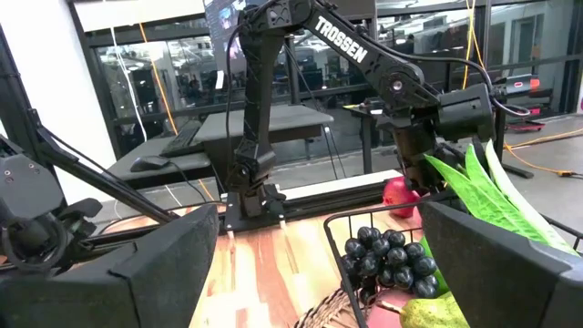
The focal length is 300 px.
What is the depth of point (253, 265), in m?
0.485
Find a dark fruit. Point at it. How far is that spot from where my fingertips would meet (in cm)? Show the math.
Where the fingertips would meet: at (325, 213), depth: about 10.9 cm
Dark fruit: at (355, 250), depth: about 36.7 cm
Forward = object depth - fingertip depth = 36.7 - 10.9 = 25.8 cm
Right of the fingertips: about 6.2 cm
Down from the fingertips: about 8.9 cm
Total distance = sqrt(forward^2 + right^2 + down^2) = sqrt(25.8^2 + 6.2^2 + 8.9^2) = 28.0 cm
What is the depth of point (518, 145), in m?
3.289
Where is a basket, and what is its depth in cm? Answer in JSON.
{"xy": [444, 196], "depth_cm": 45.0}
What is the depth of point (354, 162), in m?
3.393
